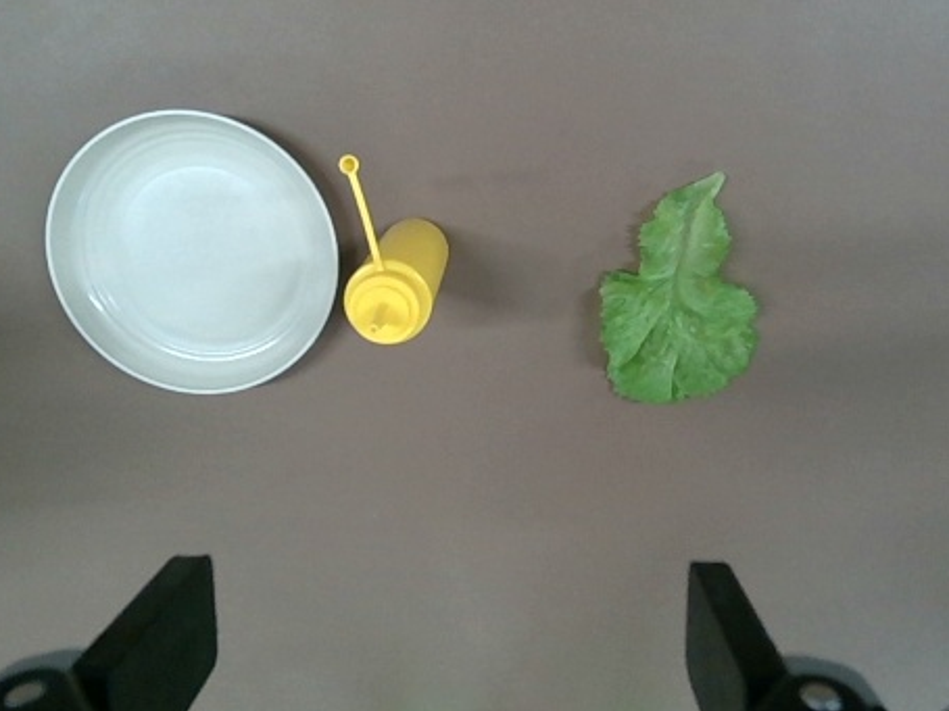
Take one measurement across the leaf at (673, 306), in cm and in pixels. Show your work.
True size ~ 13.7 cm
Edge pixels: (651, 217), (696, 395)
Apparent size = sqrt((696 - 651)**2 + (395 - 217)**2) = 184 px
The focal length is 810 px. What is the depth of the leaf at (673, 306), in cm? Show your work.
Distance = focal length * true size / apparent size = 810 * 13.7 / 184 = 60.3 cm
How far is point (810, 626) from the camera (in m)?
0.66
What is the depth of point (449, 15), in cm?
53.4
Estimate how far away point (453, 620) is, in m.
0.65
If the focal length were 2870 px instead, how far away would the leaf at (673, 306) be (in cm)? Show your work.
Distance = focal length * true size / apparent size = 2870 * 13.7 / 184 = 213.7 cm
